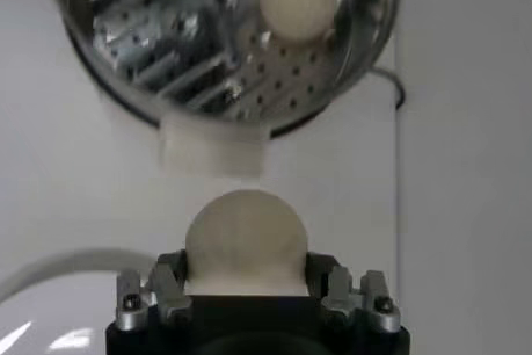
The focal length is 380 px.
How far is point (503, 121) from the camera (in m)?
0.587
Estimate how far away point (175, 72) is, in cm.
35.1
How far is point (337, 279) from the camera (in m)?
0.174
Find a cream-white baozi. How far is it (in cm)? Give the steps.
Position in the image: (245, 239)
Edge pixels: (186, 242), (307, 242)
Apparent size = 307 - 186 = 121 px
Real size ~ 7.3 cm
Depth = focal length * real size / apparent size = 380 * 7.3 / 121 = 22.9 cm
